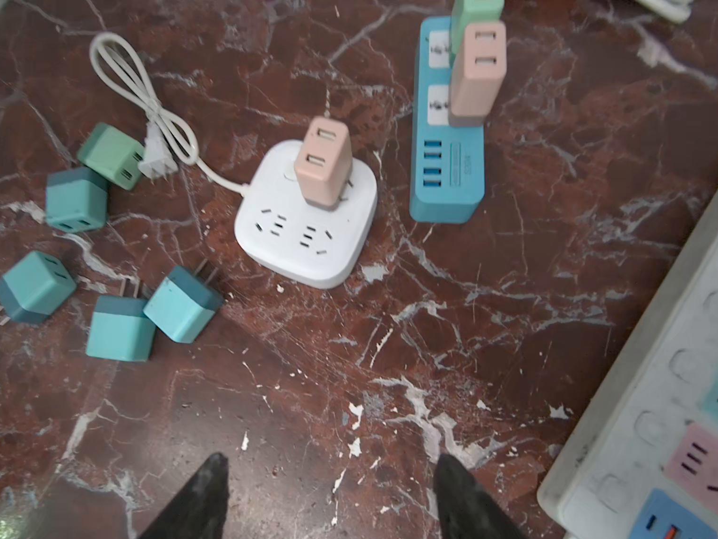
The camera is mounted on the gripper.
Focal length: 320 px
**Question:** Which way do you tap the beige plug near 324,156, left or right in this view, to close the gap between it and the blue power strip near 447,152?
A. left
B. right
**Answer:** B. right

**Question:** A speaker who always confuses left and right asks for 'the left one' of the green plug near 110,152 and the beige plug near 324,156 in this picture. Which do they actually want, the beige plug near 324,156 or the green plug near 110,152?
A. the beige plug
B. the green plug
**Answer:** A. the beige plug

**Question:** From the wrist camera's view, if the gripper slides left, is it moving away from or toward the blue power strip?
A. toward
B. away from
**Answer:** B. away from

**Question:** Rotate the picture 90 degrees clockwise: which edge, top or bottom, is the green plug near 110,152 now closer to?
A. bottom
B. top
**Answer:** B. top

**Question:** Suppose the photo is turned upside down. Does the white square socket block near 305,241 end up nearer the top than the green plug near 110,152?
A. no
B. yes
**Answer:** B. yes

